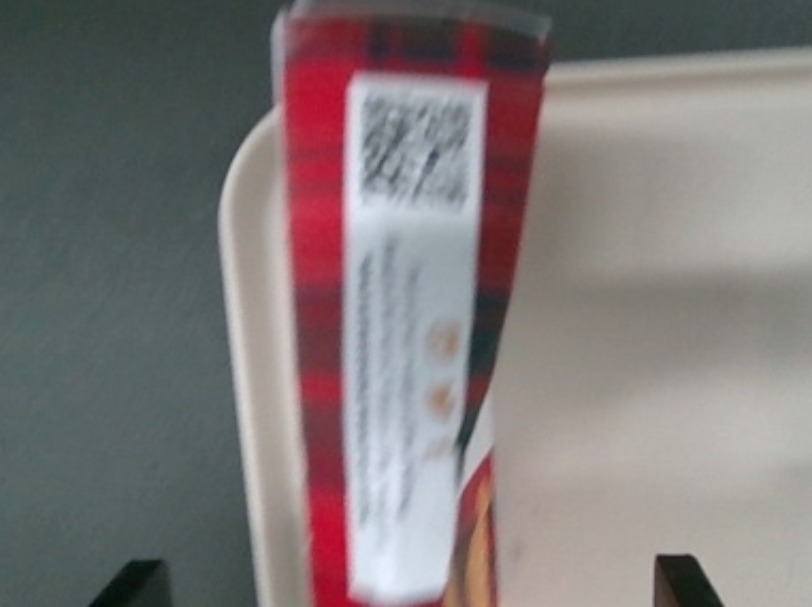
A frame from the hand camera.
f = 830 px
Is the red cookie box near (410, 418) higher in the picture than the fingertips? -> Yes.
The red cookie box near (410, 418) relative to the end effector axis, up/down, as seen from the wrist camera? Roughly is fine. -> Should be 4 centimetres up.
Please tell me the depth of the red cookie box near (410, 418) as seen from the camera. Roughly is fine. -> About 12 centimetres from the camera.
